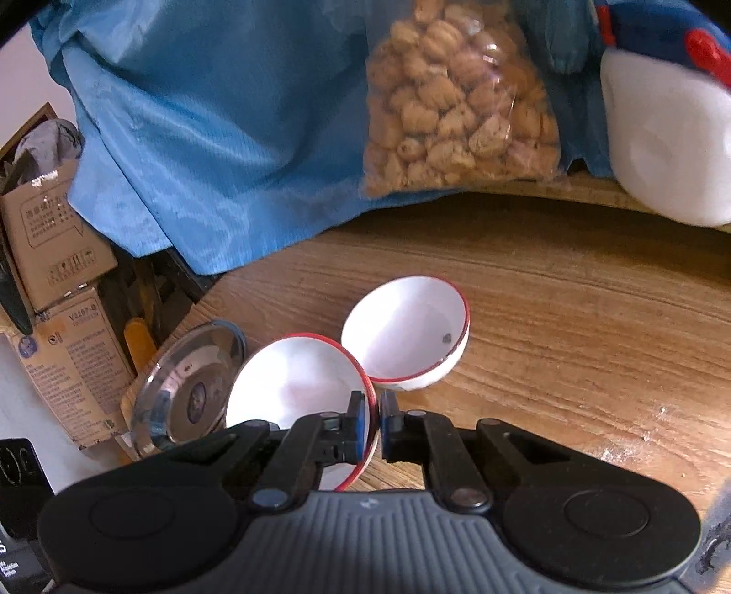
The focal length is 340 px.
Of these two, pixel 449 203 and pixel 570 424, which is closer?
pixel 570 424

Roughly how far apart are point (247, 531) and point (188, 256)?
1.510 feet

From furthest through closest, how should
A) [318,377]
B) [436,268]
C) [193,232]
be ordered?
1. [193,232]
2. [436,268]
3. [318,377]

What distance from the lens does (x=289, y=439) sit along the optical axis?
0.255ft

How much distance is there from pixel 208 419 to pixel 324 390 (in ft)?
0.562

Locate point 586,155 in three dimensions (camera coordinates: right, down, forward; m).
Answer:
(0.157, -0.118, 0.189)

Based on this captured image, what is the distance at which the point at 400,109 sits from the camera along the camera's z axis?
0.684 ft

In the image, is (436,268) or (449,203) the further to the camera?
(449,203)

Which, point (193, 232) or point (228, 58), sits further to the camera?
point (193, 232)

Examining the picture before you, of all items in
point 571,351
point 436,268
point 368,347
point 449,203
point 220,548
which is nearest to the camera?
point 220,548

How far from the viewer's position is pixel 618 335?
0.597 feet

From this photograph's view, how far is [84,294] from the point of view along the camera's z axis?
1.263 ft

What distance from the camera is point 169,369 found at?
32.3cm

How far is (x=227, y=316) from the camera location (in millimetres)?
389

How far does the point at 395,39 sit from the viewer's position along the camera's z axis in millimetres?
176

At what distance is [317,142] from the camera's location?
38.3 cm

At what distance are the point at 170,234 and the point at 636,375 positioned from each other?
0.516m

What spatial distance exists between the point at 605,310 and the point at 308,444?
221 millimetres

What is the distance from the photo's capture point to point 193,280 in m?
0.462

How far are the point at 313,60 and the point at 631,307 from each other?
1.205 feet

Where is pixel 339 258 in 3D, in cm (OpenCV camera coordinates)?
(-3.4, -6.4, 36.8)

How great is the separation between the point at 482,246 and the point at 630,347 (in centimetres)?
16.0

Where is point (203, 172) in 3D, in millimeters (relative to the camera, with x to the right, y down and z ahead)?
(-225, -195, 388)
